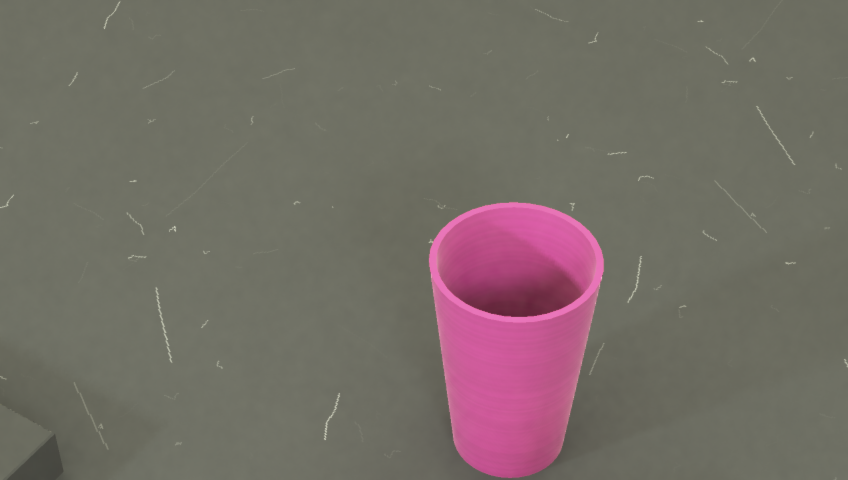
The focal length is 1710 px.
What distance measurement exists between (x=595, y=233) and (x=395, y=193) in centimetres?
10.8

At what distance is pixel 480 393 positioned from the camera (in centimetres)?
71.9

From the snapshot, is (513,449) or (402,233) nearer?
(513,449)

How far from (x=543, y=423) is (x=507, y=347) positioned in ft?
0.194

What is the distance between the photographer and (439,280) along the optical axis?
0.696 metres

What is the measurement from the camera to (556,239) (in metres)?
0.731

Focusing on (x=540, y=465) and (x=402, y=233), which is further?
(x=402, y=233)

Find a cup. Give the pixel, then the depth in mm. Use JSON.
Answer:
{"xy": [513, 356], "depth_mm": 694}

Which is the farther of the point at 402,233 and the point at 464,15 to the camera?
the point at 464,15

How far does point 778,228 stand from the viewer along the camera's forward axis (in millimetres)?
880

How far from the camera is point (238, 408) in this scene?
79.0cm

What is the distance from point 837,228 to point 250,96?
0.329 m

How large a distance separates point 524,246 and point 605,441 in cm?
10.3

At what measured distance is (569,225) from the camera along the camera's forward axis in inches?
28.42

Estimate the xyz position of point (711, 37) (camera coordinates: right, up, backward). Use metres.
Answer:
(0.168, 0.119, -1.002)

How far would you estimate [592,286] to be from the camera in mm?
693

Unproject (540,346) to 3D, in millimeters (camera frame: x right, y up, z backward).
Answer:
(47, -43, -691)

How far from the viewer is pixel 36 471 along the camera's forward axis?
74.3cm
